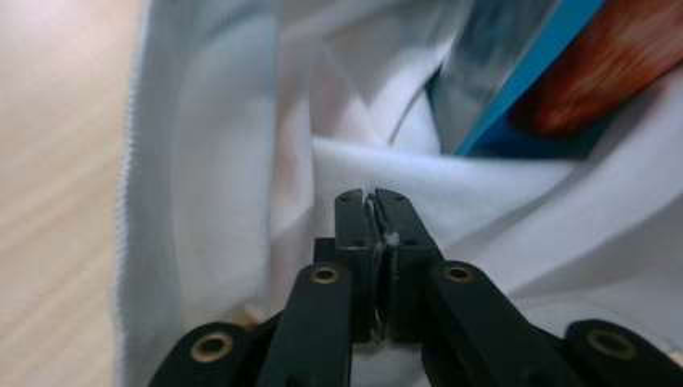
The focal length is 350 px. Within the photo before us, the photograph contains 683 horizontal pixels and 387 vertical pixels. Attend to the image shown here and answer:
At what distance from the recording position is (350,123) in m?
0.138

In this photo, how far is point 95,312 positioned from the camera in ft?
0.425

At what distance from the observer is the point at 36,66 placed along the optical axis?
0.518ft

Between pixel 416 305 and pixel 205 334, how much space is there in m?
0.044

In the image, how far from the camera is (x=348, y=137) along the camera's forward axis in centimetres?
13.6

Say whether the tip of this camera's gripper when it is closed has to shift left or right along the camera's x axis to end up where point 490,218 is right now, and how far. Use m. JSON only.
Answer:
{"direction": "right", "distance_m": 0.041}

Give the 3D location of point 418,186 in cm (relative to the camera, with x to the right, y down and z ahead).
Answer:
(2.6, -0.3, 12.0)

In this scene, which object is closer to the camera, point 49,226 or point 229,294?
point 229,294

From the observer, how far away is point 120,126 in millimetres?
151

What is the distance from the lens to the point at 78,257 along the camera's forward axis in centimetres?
13.5

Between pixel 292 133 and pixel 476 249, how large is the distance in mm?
77

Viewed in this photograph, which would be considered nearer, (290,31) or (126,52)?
(290,31)

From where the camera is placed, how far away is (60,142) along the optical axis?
0.147 meters

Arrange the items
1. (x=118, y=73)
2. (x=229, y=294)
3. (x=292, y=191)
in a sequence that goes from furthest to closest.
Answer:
1. (x=118, y=73)
2. (x=292, y=191)
3. (x=229, y=294)

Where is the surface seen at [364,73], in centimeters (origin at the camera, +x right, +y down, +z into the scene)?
(1.0, -5.0, 14.6)

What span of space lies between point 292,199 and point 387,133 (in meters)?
0.045

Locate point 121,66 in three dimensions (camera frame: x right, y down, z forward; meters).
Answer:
(-0.101, -0.058, 0.159)

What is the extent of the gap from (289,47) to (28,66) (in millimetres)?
123

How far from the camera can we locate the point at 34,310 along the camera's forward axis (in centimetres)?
12.9

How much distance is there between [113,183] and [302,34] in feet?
0.322

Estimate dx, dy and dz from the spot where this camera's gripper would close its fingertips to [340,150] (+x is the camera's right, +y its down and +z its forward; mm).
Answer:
(-10, -23, 13)

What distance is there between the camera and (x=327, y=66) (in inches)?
5.57

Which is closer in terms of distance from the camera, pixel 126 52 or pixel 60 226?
pixel 60 226

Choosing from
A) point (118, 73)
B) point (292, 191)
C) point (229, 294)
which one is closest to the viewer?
point (229, 294)

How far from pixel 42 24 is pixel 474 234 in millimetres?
214

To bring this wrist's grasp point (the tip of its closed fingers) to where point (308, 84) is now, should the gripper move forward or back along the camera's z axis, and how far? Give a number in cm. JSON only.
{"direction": "forward", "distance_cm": 2.5}

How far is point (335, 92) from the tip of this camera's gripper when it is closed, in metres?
0.056
